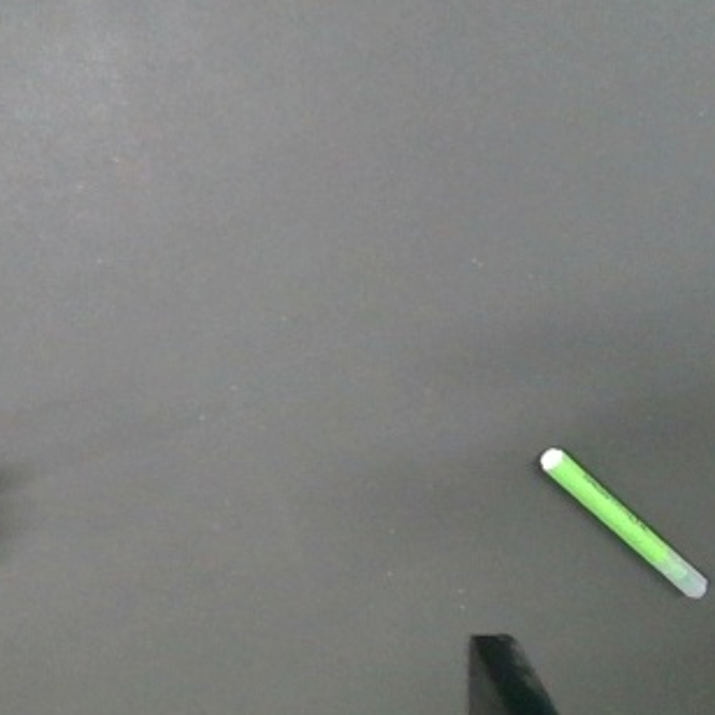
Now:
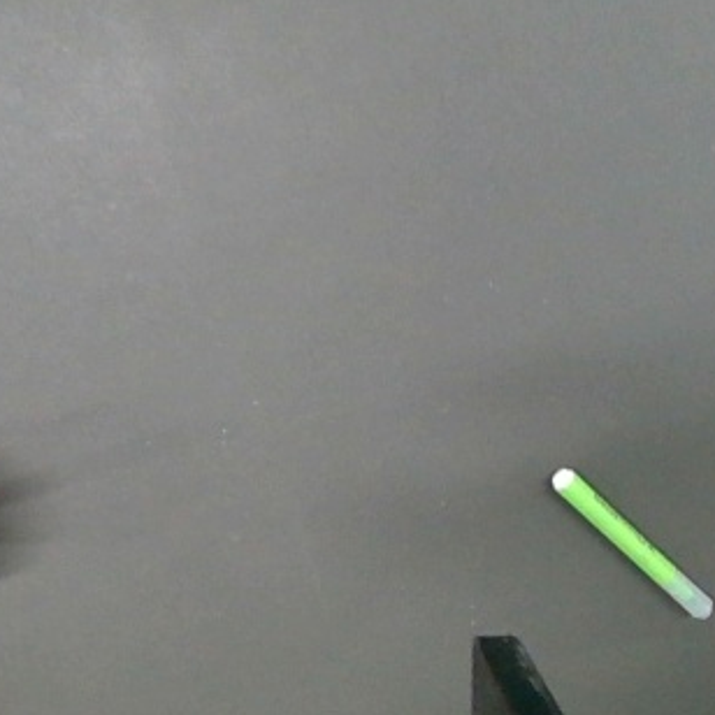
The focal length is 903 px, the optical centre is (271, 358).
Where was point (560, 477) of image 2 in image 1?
[549, 457]
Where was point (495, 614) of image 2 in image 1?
[485, 598]
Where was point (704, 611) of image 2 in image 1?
[698, 590]
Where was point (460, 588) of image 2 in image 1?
[449, 573]
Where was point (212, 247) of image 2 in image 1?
[184, 227]
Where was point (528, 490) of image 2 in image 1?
[516, 472]
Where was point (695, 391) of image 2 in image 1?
[686, 365]
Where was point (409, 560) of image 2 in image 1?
[396, 546]
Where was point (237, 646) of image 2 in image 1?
[222, 637]
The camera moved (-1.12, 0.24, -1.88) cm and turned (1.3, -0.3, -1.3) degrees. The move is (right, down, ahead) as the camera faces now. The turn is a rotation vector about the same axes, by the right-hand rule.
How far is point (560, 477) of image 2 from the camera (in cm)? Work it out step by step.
Same point in image 1: (549, 457)
Lens distortion: small
Without the rotation = (549, 457) rotated by (-1.3, 0.3, 1.3) degrees = (552, 484)
Disparity in x = 552 − 560 = -8 px, too small to triangulate
Depth by eye ≈ 56.0 cm
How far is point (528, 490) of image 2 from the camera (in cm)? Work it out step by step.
Same point in image 1: (516, 472)
Lens distortion: small
Without the rotation = (516, 472) rotated by (-1.3, 0.3, 1.3) degrees = (519, 499)
Disparity in x = 519 − 528 = -9 px, too small to triangulate
Depth by eye ≈ 57.1 cm
